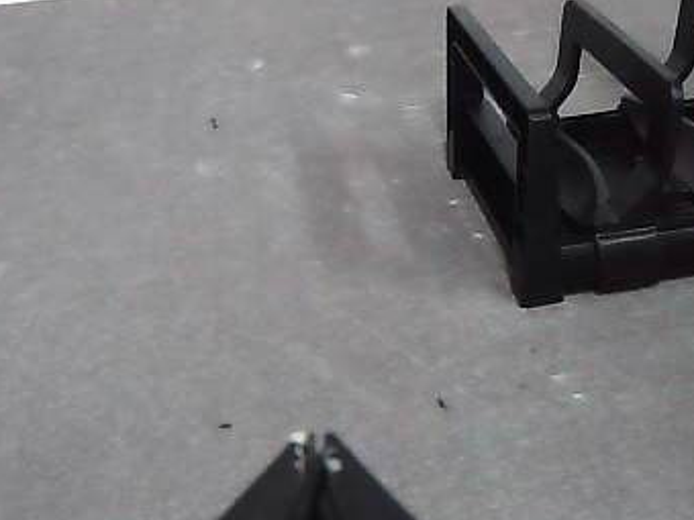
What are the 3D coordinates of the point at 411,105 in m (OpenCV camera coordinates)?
(0.035, -0.085, 0.512)

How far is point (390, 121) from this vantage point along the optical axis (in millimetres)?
496

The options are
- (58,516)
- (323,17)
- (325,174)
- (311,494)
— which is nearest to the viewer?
(311,494)

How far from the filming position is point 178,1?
0.70 m

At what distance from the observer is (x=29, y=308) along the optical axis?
0.37 m

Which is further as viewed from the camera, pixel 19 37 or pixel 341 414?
pixel 19 37

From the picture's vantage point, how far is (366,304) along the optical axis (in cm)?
35.8

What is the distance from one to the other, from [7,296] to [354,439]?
6.73 inches

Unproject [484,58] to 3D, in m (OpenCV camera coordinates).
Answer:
(0.052, -0.077, 0.358)

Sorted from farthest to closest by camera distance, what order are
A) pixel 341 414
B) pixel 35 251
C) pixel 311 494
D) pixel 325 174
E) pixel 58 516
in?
pixel 325 174
pixel 35 251
pixel 341 414
pixel 58 516
pixel 311 494

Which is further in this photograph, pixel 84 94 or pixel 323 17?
pixel 323 17

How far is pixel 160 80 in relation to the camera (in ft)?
1.87

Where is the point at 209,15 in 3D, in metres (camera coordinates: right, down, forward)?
(-0.099, -0.176, 0.668)

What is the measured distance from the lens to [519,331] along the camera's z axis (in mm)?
338

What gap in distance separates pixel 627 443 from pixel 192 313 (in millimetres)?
168

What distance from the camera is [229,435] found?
302 millimetres

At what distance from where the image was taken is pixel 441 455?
11.39 inches

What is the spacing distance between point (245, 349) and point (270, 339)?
0.035 ft

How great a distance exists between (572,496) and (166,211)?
0.779 ft

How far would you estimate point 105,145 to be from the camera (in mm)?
497

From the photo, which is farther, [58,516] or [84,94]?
[84,94]

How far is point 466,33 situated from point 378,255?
9.8 centimetres

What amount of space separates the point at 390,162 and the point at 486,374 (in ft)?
0.54
